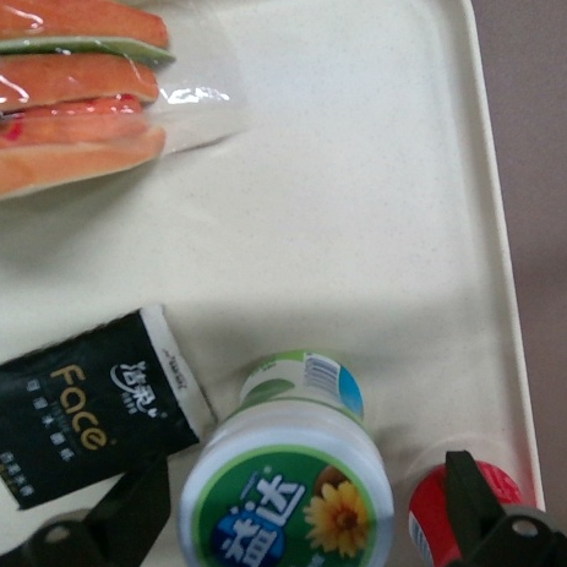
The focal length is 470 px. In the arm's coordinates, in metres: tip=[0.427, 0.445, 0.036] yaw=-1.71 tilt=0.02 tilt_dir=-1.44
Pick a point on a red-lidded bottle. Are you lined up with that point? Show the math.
Red-lidded bottle: at (434, 521)
Spot straight below the gripper: (311, 456)
Gap right in the image ≈ 0.044 m
Gap up in the image ≈ -0.036 m
Image right, in the arm's axes = (cos(yaw), sin(yaw)) = (cos(-1.71), sin(-1.71)) = (-0.139, -0.990)
Image up, in the arm's axes = (-sin(yaw), cos(yaw)) = (0.990, -0.139)
Move = gap right · image right + gap up · image up = 0.044 · (-0.139, -0.990) + (-0.036) · (0.990, -0.139) = (-0.042, -0.039) m
New position = tip + move = (0.427, 0.445) + (-0.042, -0.039) = (0.385, 0.406) m
Length of the move = √((-0.042)² + (-0.039)²) = 0.057 m
Lined up (within 0.02 m)? 0.057 ≥ 0.02, so no
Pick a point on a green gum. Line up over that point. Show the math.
Green gum: at (293, 496)
Spot straight below the gripper: (311, 456)
Gap right in the image ≈ -0.002 m
Gap up in the image ≈ 0.011 m, after correcting for the viewing angle (in raw pixels, the point is below the landing spot)
Image right, in the arm's axes = (cos(yaw), sin(yaw)) = (cos(-1.71), sin(-1.71)) = (-0.139, -0.990)
Image up, in the arm's axes = (-sin(yaw), cos(yaw)) = (0.990, -0.139)
Move = gap right · image right + gap up · image up = -0.002 · (-0.139, -0.990) + 0.011 · (0.990, -0.139) = (0.011, 0.000) m
New position = tip + move = (0.427, 0.445) + (0.011, 0.000) = (0.438, 0.445) m
Length of the move = √(0.011² + 0.000²) = 0.011 m
Lined up to begin with (within 0.02 m)? 0.011 < 0.02, so yes
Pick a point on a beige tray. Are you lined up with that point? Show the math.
Beige tray: at (348, 208)
Spot straight below the gripper: (311, 456)
Gap right in the image ≈ 0.016 m
Gap up in the image ≈ 0.083 m
Image right, in the arm's axes = (cos(yaw), sin(yaw)) = (cos(-1.71), sin(-1.71)) = (-0.139, -0.990)
Image up, in the arm's axes = (-sin(yaw), cos(yaw)) = (0.990, -0.139)
Move = gap right · image right + gap up · image up = 0.016 · (-0.139, -0.990) + 0.083 · (0.990, -0.139) = (0.080, -0.027) m
New position = tip + move = (0.427, 0.445) + (0.080, -0.027) = (0.507, 0.418) m
Length of the move = √(0.080² + (-0.027)²) = 0.084 m
Lined up (within 0.02 m)? 0.084 ≥ 0.02, so no
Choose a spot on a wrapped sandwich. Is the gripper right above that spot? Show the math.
Wrapped sandwich: at (49, 92)
Spot straight below the gripper: (311, 456)
Gap right in the image ≈ -0.066 m
Gap up in the image ≈ 0.113 m
Image right, in the arm's axes = (cos(yaw), sin(yaw)) = (cos(-1.71), sin(-1.71)) = (-0.139, -0.990)
Image up, in the arm's axes = (-sin(yaw), cos(yaw)) = (0.990, -0.139)
Move = gap right · image right + gap up · image up = -0.066 · (-0.139, -0.990) + 0.113 · (0.990, -0.139) = (0.121, 0.050) m
New position = tip + move = (0.427, 0.445) + (0.121, 0.050) = (0.548, 0.495) m
Length of the move = √(0.121² + 0.050²) = 0.131 m
Lined up (within 0.02 m)? 0.131 ≥ 0.02, so no
